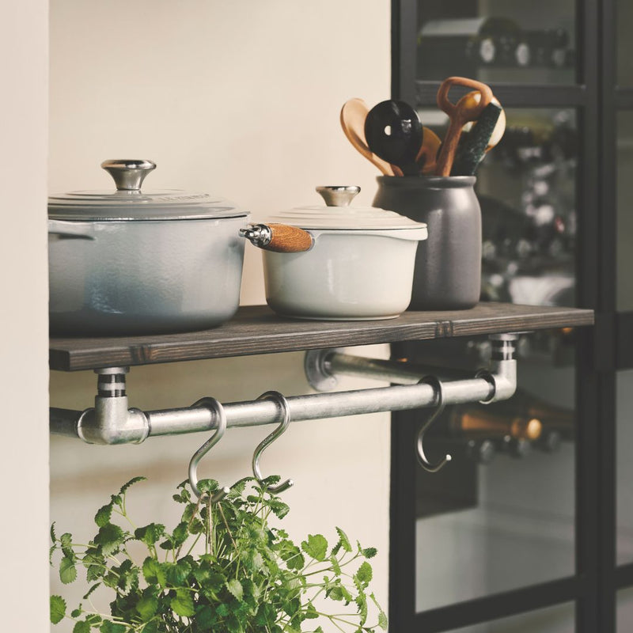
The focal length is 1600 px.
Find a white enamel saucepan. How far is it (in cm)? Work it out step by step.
Location: (339, 260)
Opposite edges: (264, 260), (415, 259)
Size in pixels = √((415 − 264)² + (260 − 259)²) = 151 px
Actual size ≈ 16.3 cm
Distance from the camera = focal length × actual size / size in pixels = 1600 × 16.3 / 151 = 172.7 cm
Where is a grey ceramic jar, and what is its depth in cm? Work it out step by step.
Location: (445, 237)
Opposite edges: (422, 177), (460, 308)
Size in pixels = √((460 − 422)² + (308 − 177)²) = 136 px
Actual size ≈ 16.1 cm
Distance from the camera = focal length × actual size / size in pixels = 1600 × 16.1 / 136 = 189.4 cm
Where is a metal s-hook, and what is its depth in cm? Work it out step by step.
Location: (208, 446)
Opposite edges: (199, 498), (214, 398)
Size in pixels = √((214 − 199)² + (498 − 398)²) = 101 px
Actual size ≈ 10.4 cm
Distance from the camera = focal length × actual size / size in pixels = 1600 × 10.4 / 101 = 164.8 cm
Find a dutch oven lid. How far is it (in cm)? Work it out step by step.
Location: (137, 199)
Opposite edges: (50, 196), (248, 212)
Size in pixels = √((248 − 50)² + (212 − 196)²) = 199 px
Actual size ≈ 20.0 cm
Distance from the camera = focal length × actual size / size in pixels = 1600 × 20.0 / 199 = 160.8 cm
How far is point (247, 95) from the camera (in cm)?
194.0
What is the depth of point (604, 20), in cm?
238.2
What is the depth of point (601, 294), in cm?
241.2
